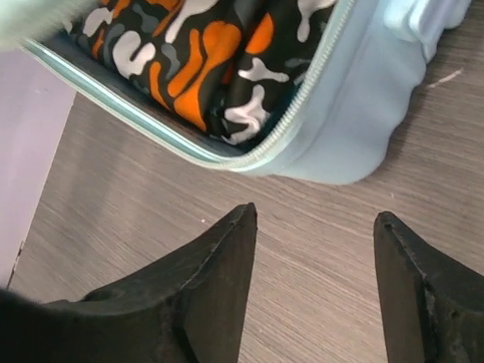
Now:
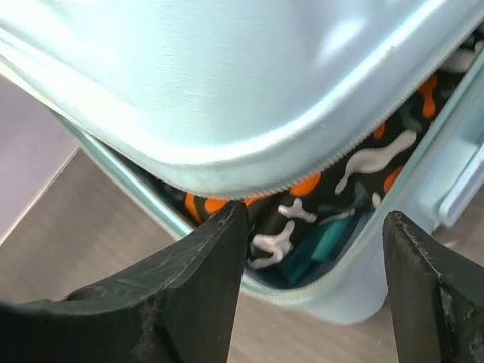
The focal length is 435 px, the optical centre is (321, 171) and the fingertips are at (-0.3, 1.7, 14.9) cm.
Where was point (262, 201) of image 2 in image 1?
[219, 68]
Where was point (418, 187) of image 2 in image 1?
[377, 4]
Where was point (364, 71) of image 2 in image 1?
out of view
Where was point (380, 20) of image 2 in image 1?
out of view
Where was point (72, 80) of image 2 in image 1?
out of view
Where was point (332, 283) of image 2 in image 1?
[290, 136]
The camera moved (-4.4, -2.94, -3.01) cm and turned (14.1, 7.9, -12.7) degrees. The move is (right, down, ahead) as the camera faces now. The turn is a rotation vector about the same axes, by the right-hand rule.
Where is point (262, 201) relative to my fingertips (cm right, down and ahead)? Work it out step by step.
Same point in image 1: (219, 68)
Lens distortion: small
With the camera's turn undone = (219, 68) rotated by (-14.1, -7.9, 12.7) degrees = (172, 148)
Shift in x = 172 - 262 = -90 px
Pixels from centre = 172 - 321 = -149 px
Depth = (focal length × move right - pixels from centre × move ahead) / shift = (435 × (-4.4) - (-149) × (-3.01)) / (-90) = (-1914 - 448.49) / (-90) = -2362.49 / (-90) = 26.2 cm
Right of the camera = (x - centre x) × depth / focal length = (262 - 321) × 26.2 / 435 = -3.6 cm
Down from the camera = (y - centre y) × depth / focal length = (201 - 171) × 26.2 / 435 = 1.8 cm
Offset = (right, down, depth) - fingertips = (-3.6, 1.8, 26.2) - (-0.3, 1.7, 14.9) = (-3.3, 0.1, 11.3) cm
Is that point where the fingertips would close? no
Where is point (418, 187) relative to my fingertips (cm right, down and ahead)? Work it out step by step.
Same point in image 1: (377, 4)
Lens distortion: small
With the camera's turn undone = (377, 4) rotated by (-14.1, -7.9, 12.7) degrees = (337, 128)
Shift in x = 337 - 418 = -81 px
Pixels from centre = 337 - 321 = 16 px
Depth = (focal length × move right - pixels from centre × move ahead) / shift = (435 × (-4.4) - 16 × (-3.01)) / (-81) = (-1914 - (-48.16)) / (-81) = -1865.84 / (-81) = 23.0 cm
Right of the camera = (x - centre x) × depth / focal length = (418 - 321) × 23.0 / 435 = 5.1 cm
Down from the camera = (y - centre y) × depth / focal length = (187 - 171) × 23.0 / 435 = 0.8 cm
Offset = (right, down, depth) - fingertips = (5.1, 0.8, 23.0) - (-0.3, 1.7, 14.9) = (5.4, -0.9, 8.1) cm
Is that point where the fingertips would close? no
